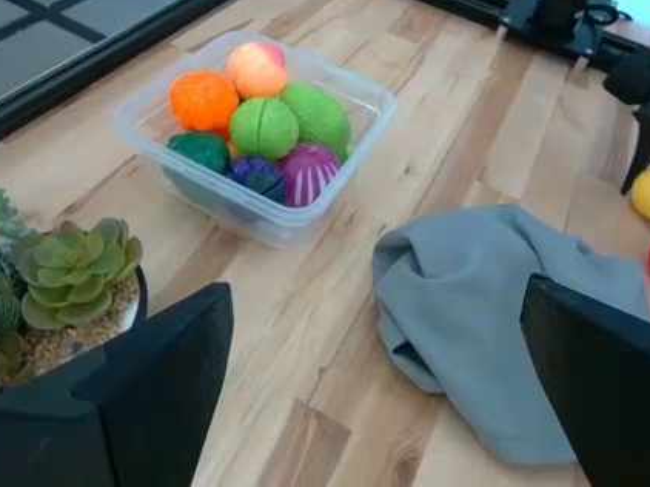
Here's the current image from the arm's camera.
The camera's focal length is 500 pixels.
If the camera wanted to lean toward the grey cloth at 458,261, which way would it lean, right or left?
Right
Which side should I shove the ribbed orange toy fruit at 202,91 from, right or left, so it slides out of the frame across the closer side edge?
Right
